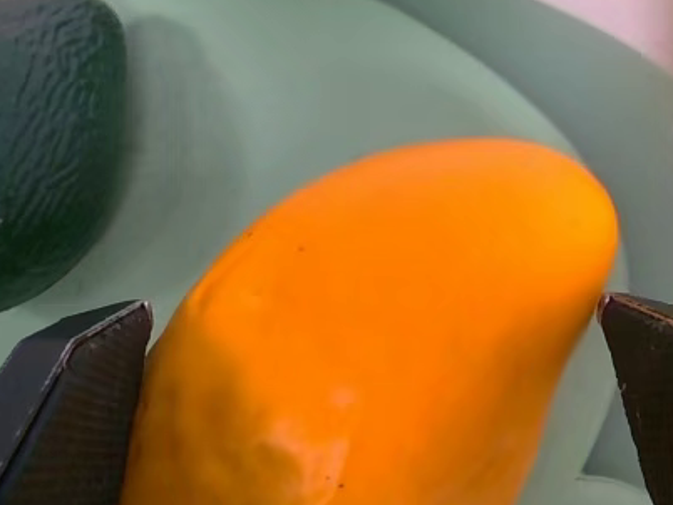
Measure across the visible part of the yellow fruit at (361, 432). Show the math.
Real span ≈ 5.3 cm
Opposite edges: (156, 348), (515, 495)
Span in pixels = √((515 − 156)² + (495 − 348)²) = 388 px
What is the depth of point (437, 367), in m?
0.080
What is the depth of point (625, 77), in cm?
13.1
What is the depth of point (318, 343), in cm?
7.8
